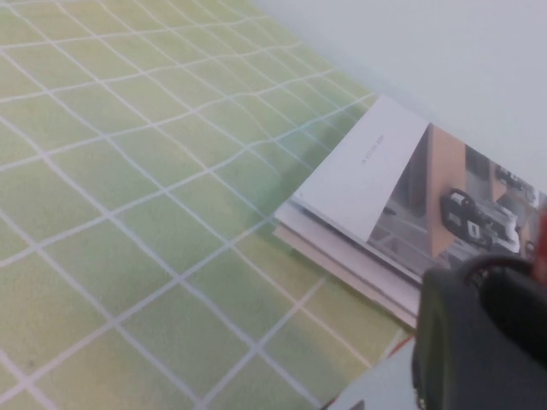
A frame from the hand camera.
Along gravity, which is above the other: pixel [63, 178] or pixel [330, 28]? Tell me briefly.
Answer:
Pixel [330, 28] is higher.
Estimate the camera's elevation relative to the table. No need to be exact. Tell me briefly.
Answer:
It's 179 mm up.
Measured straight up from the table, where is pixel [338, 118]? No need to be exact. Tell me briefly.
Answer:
Its height is 0 mm.
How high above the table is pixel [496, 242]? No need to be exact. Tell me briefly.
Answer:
Its height is 28 mm.
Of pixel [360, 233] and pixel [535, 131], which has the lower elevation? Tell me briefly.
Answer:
Pixel [360, 233] is lower.
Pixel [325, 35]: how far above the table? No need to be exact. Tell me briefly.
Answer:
It's 16 mm up.
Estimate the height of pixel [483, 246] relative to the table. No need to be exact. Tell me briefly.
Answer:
It's 29 mm up.
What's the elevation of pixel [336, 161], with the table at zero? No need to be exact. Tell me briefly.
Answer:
It's 28 mm up.
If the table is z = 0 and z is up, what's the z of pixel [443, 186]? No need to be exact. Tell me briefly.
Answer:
Its height is 29 mm.
